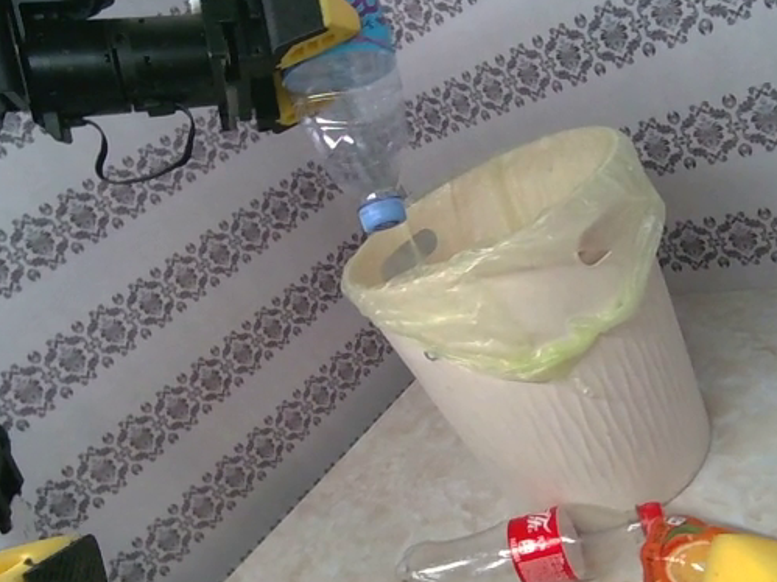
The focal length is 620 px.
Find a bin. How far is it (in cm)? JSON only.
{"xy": [530, 319], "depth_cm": 43.6}
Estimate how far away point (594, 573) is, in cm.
52.1
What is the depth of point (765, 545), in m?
0.084
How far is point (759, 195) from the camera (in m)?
0.657
